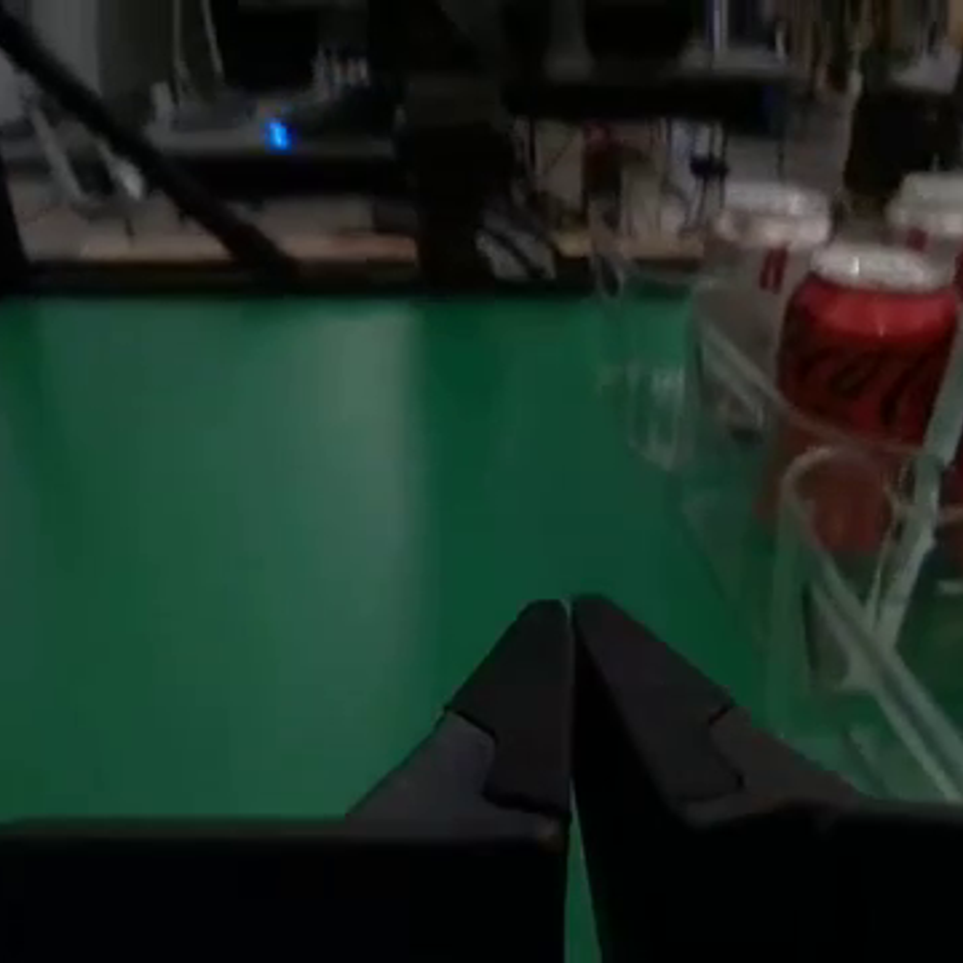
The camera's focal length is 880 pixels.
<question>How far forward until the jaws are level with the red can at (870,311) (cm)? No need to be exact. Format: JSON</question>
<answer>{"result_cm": 23}</answer>
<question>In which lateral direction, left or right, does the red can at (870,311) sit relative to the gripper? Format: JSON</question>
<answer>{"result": "right"}</answer>
